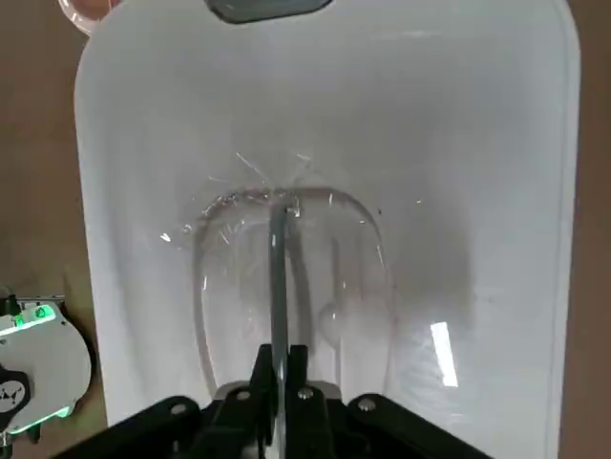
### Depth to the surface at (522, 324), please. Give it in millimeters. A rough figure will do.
around 166 millimetres

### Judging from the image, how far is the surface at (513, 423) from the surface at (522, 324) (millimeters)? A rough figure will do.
around 46 millimetres

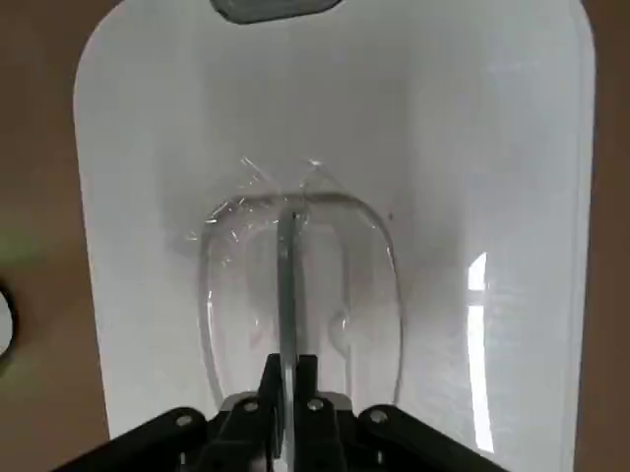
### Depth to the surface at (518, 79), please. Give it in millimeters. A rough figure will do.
around 151 millimetres

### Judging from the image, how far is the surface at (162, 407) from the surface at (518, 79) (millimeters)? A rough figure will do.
around 234 millimetres

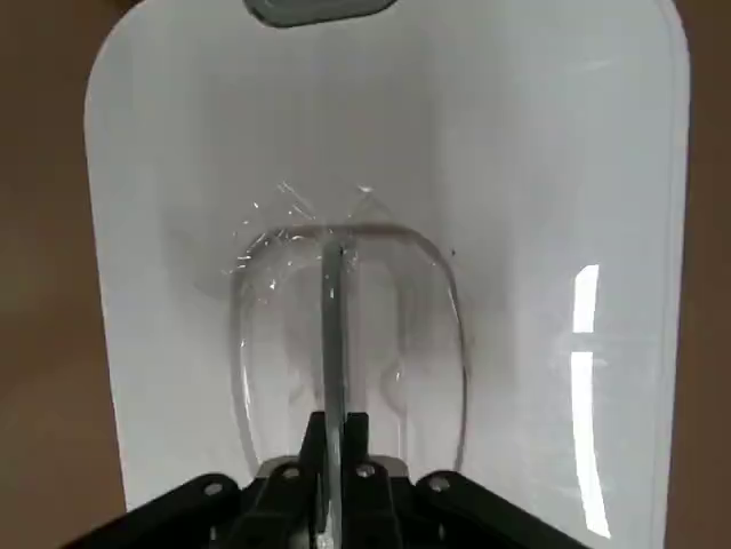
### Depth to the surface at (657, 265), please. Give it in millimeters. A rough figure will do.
around 166 millimetres

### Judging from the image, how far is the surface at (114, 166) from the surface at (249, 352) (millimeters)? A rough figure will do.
around 106 millimetres

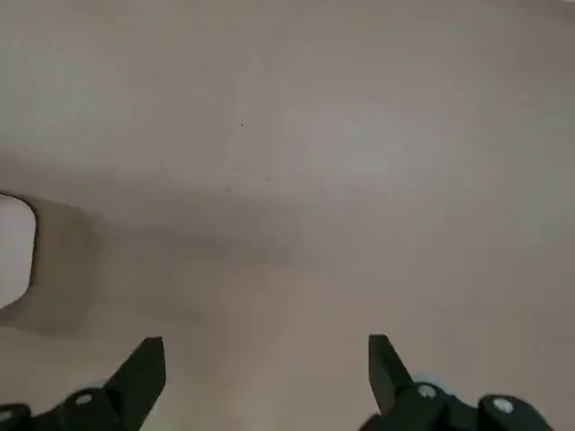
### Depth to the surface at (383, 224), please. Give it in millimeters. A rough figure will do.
around 585 millimetres

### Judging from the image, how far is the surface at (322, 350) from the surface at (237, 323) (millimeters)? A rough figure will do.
around 161 millimetres

